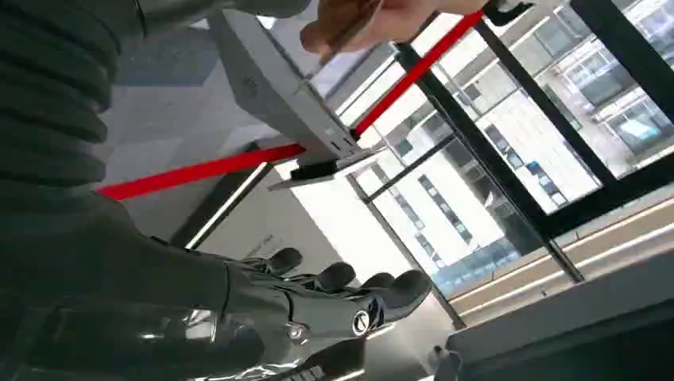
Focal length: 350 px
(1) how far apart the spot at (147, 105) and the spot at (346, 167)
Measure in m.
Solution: 1.43 m
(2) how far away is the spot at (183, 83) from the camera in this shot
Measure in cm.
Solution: 200 cm
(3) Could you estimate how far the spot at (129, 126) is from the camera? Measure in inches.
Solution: 81 in
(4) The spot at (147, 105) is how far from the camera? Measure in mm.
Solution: 1987 mm
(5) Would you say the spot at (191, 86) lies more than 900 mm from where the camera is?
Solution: yes
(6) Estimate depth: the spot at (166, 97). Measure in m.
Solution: 2.02 m
